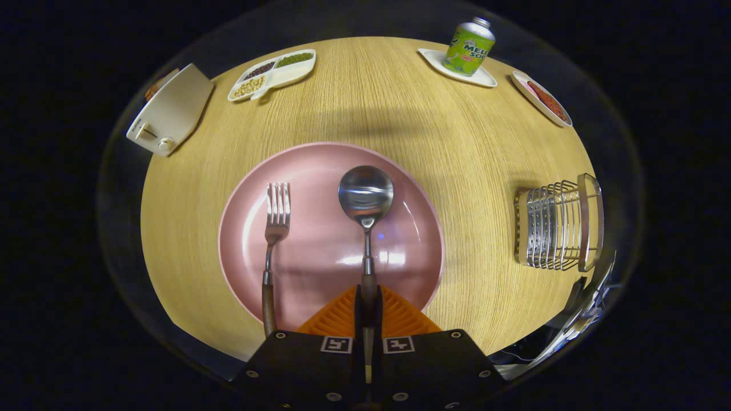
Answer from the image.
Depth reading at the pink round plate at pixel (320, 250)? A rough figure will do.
7 inches.

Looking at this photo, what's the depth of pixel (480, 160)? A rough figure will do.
7 inches.

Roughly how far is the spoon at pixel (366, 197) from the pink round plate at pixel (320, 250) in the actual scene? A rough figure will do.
3 inches.

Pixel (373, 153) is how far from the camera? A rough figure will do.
6 inches.

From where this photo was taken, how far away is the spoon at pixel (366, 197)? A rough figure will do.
5 inches.

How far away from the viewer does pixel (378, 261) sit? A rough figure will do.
7 inches.

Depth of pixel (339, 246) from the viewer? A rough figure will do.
7 inches.

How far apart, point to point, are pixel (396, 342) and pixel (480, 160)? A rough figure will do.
9 inches.

